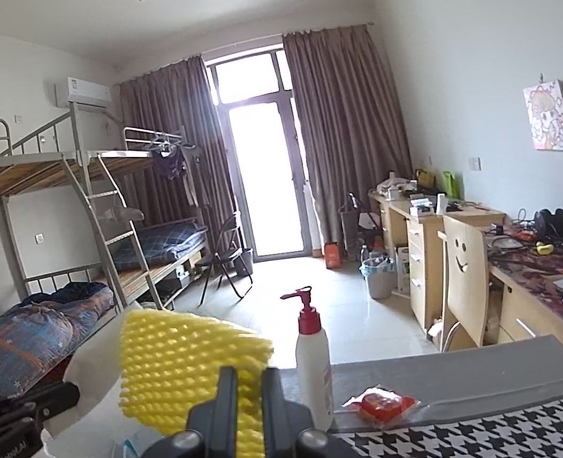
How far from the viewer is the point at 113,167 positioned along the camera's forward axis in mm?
2648

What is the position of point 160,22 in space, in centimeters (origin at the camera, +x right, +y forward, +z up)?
(-124.1, 298.8, 239.8)

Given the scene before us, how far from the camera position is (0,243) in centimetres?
186.5

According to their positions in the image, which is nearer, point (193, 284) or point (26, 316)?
point (26, 316)

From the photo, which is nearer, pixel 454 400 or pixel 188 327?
pixel 188 327

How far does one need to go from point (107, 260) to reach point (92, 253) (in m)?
1.627

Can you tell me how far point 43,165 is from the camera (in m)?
1.579

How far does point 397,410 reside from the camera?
352 mm

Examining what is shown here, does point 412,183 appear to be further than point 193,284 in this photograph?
No

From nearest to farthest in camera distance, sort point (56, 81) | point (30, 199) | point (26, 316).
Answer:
point (26, 316) < point (30, 199) < point (56, 81)

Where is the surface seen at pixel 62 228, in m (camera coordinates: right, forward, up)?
(-2.053, 2.623, 0.093)

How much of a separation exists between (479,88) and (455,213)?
2.671ft

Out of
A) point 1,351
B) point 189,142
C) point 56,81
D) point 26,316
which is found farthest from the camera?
point 189,142

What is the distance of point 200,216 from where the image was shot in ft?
12.125

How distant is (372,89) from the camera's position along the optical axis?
11.309ft

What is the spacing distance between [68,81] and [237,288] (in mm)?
2842

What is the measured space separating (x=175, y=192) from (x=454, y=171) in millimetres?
3057

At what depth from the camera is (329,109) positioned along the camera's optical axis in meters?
3.550

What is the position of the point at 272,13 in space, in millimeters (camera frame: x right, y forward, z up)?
(-34, 3355, 2642)

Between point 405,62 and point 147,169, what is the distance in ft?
10.548

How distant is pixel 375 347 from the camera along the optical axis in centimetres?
184.0

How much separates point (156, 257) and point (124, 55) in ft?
9.020

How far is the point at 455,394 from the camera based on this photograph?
0.381 m
